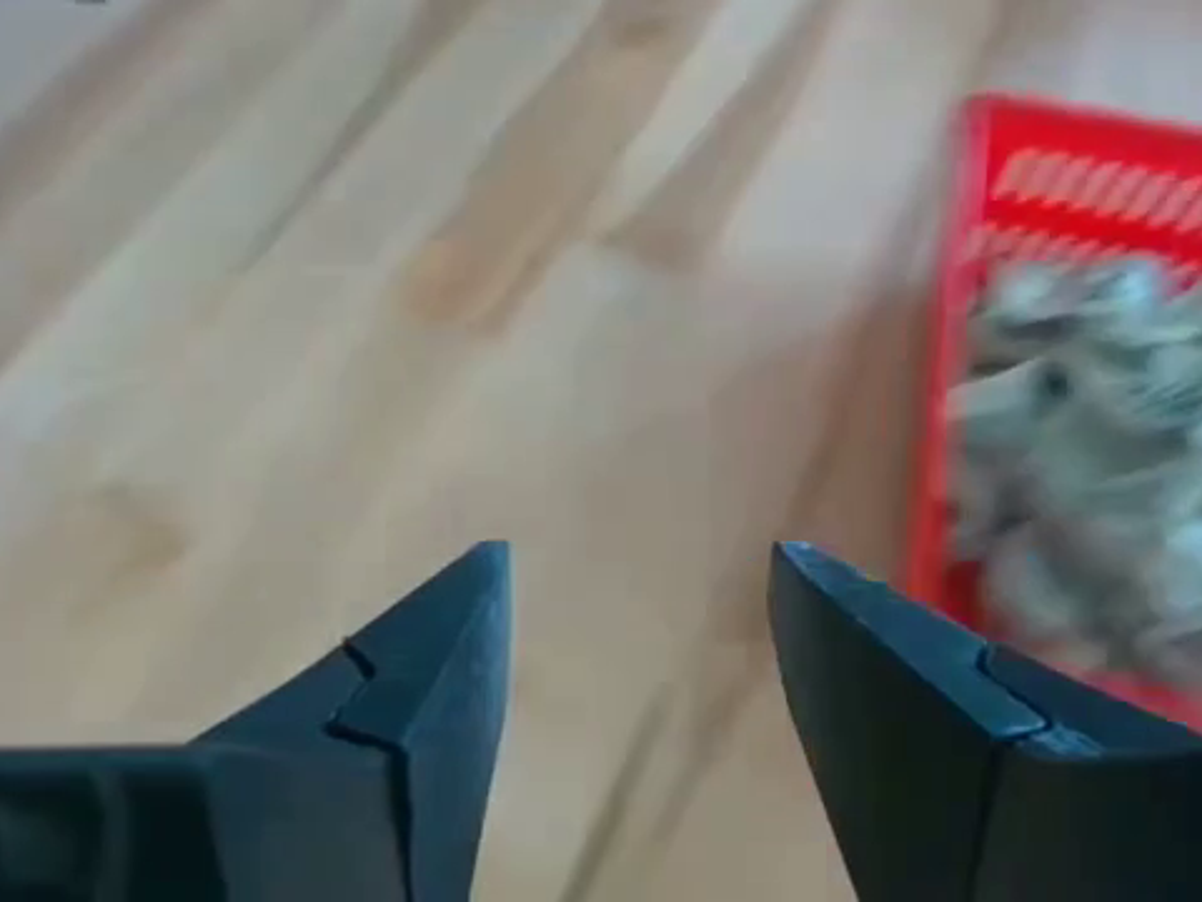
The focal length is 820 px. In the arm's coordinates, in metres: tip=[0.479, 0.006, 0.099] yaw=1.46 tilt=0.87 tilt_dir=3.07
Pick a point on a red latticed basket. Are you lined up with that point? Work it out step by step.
Red latticed basket: at (1090, 186)
Where the gripper would land if lowered vertically: (644, 728)
Gap right in the image ≈ 0.124 m
Gap up in the image ≈ 0.133 m
Image right, in the arm's axes = (cos(yaw), sin(yaw)) = (cos(1.46), sin(1.46)) = (0.111, 0.994)
Image up, in the arm's axes = (-sin(yaw), cos(yaw)) = (-0.994, 0.111)
Move = gap right · image right + gap up · image up = 0.124 · (0.111, 0.994) + 0.133 · (-0.994, 0.111) = (-0.118, 0.138) m
New position = tip + move = (0.479, 0.006) + (-0.118, 0.138) = (0.361, 0.144) m
Length of the move = √((-0.118)² + 0.138²) = 0.182 m
Lined up (within 0.02 m)? 0.182 ≥ 0.02, so no
